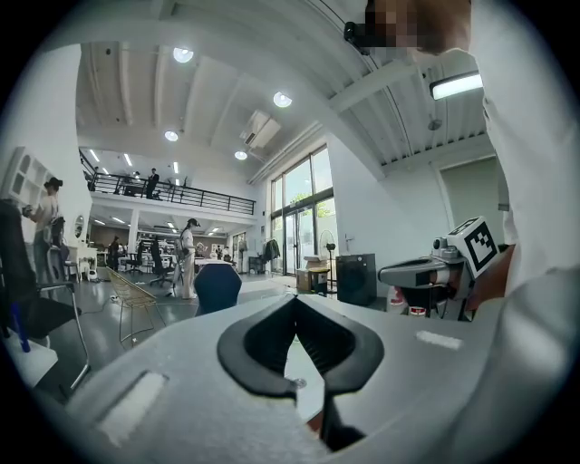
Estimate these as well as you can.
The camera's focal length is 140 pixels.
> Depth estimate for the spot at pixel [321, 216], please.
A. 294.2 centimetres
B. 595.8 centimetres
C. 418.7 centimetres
C
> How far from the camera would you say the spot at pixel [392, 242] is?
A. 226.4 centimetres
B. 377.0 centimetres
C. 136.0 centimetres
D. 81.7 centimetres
A
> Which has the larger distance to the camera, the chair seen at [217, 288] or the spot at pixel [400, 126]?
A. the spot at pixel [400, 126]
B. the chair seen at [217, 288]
A
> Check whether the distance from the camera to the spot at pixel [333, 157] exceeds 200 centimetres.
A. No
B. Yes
B
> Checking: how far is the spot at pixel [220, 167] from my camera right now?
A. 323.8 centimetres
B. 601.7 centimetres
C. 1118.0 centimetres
B
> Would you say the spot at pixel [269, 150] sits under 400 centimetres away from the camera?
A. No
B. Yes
A
